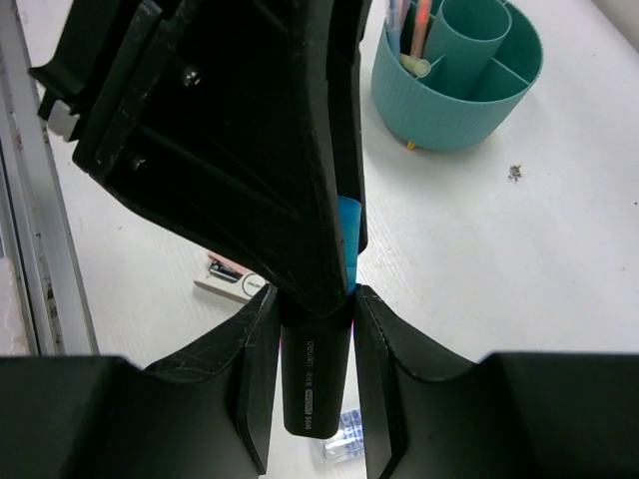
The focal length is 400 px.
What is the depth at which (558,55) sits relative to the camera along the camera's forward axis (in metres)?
0.48

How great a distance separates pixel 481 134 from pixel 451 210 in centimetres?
7.8

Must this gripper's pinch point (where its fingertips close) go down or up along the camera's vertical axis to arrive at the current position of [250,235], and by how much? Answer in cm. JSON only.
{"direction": "up", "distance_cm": 2.2}

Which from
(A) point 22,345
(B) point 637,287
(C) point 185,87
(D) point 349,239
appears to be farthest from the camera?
(B) point 637,287

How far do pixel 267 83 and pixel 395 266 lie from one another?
29.5 centimetres

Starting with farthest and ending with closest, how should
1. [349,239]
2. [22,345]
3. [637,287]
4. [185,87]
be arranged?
1. [637,287]
2. [22,345]
3. [349,239]
4. [185,87]

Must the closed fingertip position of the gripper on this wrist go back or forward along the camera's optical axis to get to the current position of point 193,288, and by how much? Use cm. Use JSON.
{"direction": "forward", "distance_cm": 19.8}

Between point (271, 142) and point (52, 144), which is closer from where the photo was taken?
point (271, 142)

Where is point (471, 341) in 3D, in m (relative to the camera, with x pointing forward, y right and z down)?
(0.348, 0.138, 0.093)

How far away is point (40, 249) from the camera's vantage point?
0.35 metres

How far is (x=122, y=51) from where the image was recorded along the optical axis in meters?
0.09

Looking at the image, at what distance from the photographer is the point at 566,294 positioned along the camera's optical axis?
1.218 ft

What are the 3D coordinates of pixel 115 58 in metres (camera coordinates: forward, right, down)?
(0.088, -0.045, -0.040)

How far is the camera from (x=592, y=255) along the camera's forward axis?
38.8cm

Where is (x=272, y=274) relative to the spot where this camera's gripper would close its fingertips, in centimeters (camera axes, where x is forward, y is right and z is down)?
(-2.5, -1.4, -0.9)

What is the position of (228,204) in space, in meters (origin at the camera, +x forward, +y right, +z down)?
(0.114, -0.025, -0.010)

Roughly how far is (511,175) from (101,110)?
0.42 metres

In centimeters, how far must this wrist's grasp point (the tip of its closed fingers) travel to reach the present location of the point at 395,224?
25.1

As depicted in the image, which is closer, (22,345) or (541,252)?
(22,345)

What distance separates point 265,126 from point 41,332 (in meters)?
0.33

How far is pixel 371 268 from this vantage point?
36.6 centimetres

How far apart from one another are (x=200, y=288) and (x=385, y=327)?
0.28 m

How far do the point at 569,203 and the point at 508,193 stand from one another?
66 mm

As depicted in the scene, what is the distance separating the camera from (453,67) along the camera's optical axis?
34.7cm

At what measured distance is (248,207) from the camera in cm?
11.3

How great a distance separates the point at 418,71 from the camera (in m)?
0.33
